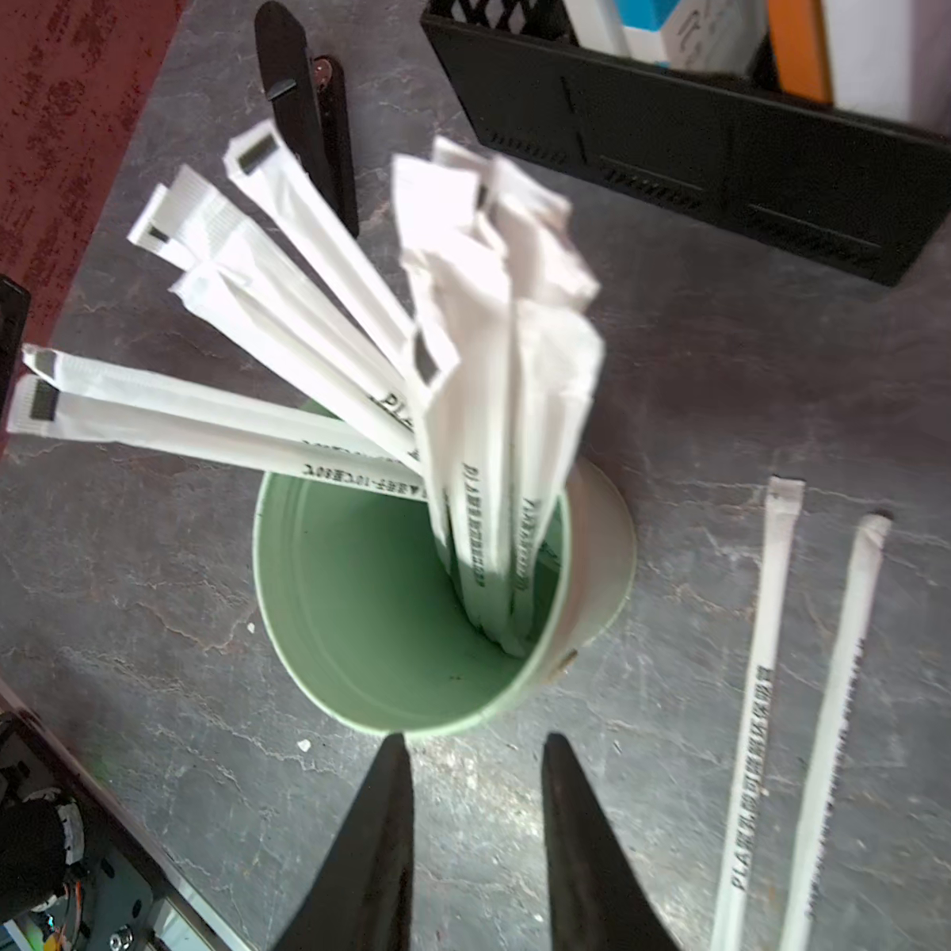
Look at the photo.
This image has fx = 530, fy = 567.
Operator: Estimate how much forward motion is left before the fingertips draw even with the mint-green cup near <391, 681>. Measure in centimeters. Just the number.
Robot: 7.1
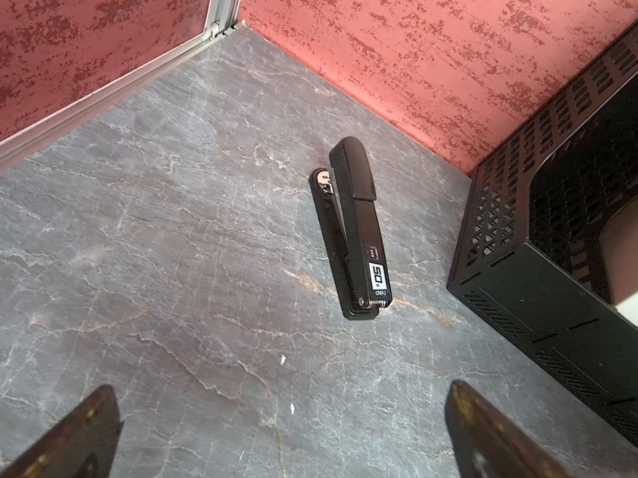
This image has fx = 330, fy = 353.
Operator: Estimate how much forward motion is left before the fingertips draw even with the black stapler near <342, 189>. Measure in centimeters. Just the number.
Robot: 20.6
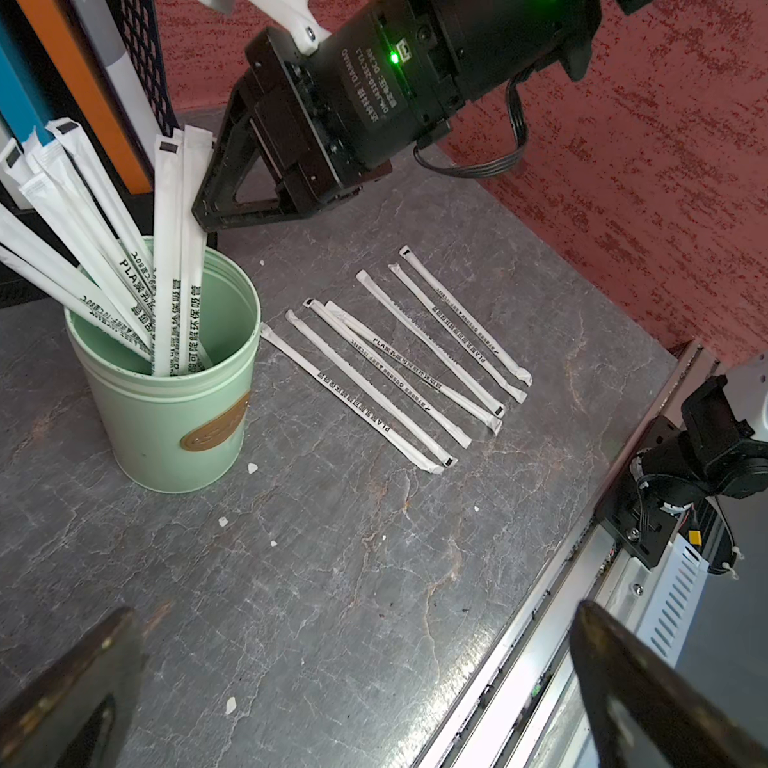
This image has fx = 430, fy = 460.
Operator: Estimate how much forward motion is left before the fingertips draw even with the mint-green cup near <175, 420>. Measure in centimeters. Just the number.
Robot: 15.7
